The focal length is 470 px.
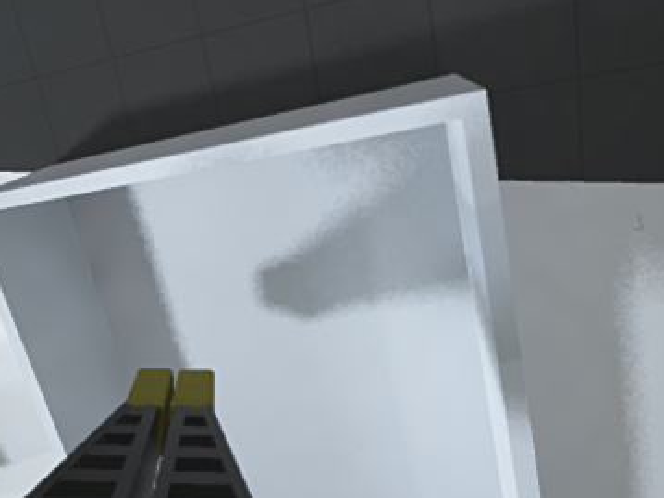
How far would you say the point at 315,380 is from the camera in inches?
5.42

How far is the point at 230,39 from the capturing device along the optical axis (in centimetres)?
10.6

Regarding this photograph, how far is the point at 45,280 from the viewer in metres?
0.114

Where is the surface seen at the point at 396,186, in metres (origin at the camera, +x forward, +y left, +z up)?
(0.113, -0.014, 0.015)

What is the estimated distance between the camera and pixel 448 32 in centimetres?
10.2

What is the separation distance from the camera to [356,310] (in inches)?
5.01

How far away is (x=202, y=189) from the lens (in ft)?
0.388

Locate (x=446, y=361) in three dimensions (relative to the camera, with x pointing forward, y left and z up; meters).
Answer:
(0.130, -0.026, -0.027)

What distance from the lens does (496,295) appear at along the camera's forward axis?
3.42 inches

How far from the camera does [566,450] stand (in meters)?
0.140
